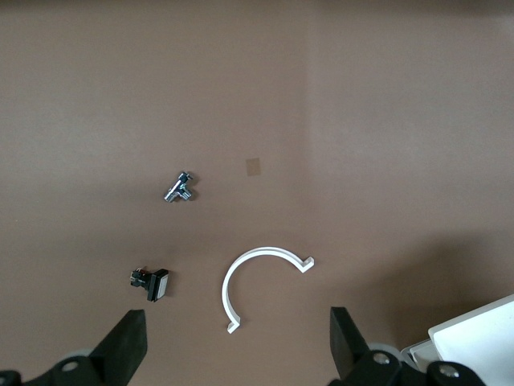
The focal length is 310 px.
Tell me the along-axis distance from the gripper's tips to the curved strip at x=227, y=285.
375 millimeters
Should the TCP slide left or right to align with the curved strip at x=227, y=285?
left
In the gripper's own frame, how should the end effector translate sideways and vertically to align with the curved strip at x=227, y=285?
left: 47 millimeters, down: 127 millimeters
